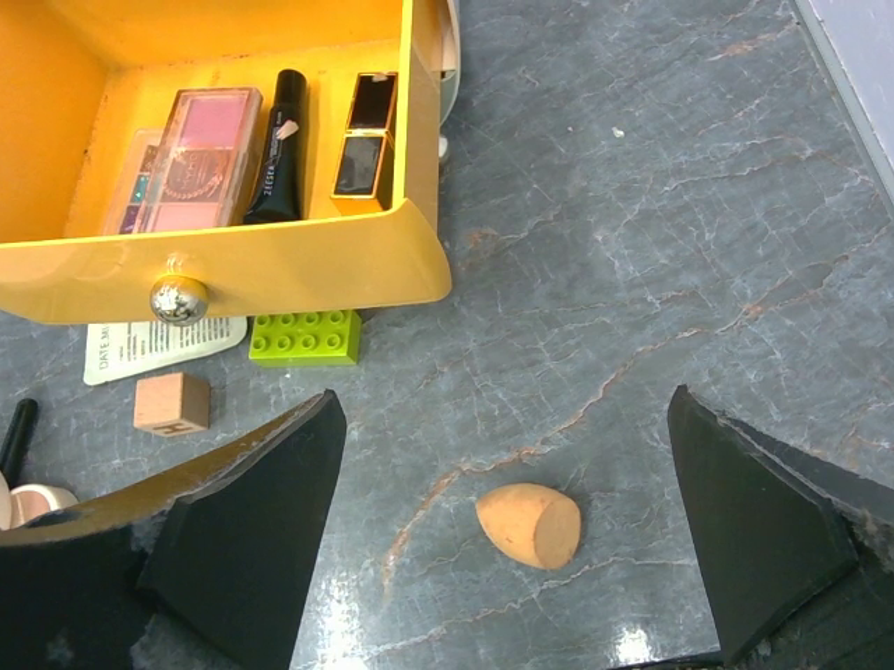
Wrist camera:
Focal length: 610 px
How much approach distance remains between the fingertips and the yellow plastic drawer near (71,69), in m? about 0.239 meters
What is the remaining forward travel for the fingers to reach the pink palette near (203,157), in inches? about 7.1 inches
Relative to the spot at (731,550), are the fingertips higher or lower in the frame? higher
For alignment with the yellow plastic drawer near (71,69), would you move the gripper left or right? left
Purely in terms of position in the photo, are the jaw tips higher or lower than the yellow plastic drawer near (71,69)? lower
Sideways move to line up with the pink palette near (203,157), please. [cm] left: 15.4 centimeters
